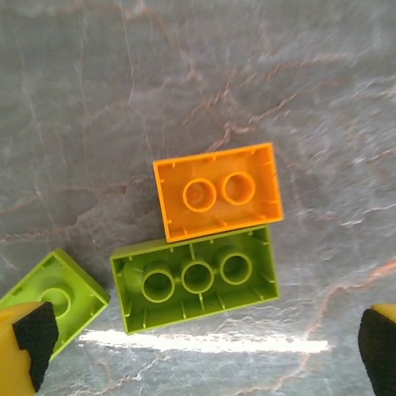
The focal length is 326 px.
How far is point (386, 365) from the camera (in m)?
0.08
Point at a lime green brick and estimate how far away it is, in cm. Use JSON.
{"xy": [195, 279], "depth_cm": 13.5}
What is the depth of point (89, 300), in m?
0.14
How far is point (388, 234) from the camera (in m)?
0.16
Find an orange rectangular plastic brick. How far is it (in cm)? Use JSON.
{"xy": [218, 191], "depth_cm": 13.2}
